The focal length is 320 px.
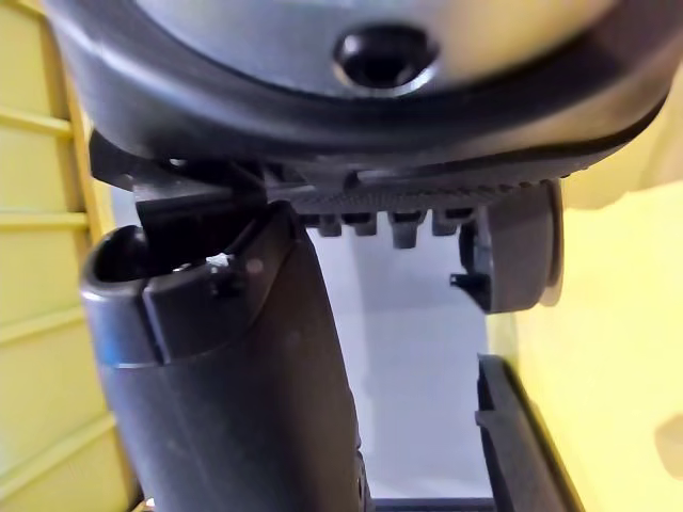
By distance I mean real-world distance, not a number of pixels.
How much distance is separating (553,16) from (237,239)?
0.06 metres

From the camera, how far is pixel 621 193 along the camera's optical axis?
14.0cm

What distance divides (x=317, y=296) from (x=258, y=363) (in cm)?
2.3

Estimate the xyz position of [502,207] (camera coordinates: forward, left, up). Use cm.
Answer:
(19.3, -9.3, 3.2)

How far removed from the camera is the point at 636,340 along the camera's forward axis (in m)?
0.14

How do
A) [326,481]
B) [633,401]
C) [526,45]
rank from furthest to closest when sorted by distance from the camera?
[633,401] > [326,481] > [526,45]

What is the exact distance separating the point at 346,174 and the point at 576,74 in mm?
40

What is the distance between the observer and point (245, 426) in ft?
0.19

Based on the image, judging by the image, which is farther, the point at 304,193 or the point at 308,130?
the point at 304,193

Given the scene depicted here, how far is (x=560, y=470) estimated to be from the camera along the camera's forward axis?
0.685 feet

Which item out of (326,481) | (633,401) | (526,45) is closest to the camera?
(526,45)

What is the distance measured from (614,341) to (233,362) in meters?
0.17

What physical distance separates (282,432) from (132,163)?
62mm

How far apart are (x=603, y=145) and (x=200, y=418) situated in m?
0.09

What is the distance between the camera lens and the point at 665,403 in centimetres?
11.9

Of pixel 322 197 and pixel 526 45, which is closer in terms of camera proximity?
pixel 526 45

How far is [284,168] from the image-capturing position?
0.07 meters

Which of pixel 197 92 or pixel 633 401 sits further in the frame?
pixel 633 401

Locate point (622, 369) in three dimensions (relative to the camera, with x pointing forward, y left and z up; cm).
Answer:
(14.4, -12.5, -4.9)

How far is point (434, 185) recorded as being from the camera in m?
0.07

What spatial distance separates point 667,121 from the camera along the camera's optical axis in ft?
0.36

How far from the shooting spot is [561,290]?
7.75 inches

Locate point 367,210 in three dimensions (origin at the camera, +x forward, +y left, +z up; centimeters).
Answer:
(9.2, -0.6, 1.5)
